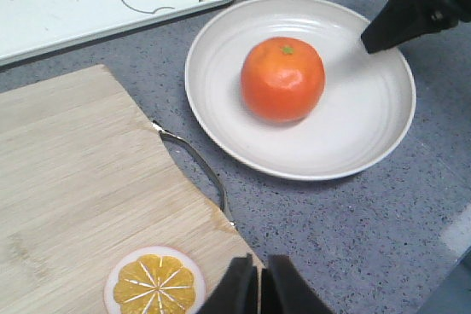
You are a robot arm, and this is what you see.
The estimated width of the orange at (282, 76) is 6.9 centimeters.
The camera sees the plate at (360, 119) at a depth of 39.0 centimeters.
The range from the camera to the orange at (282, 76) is 32.6 centimeters.
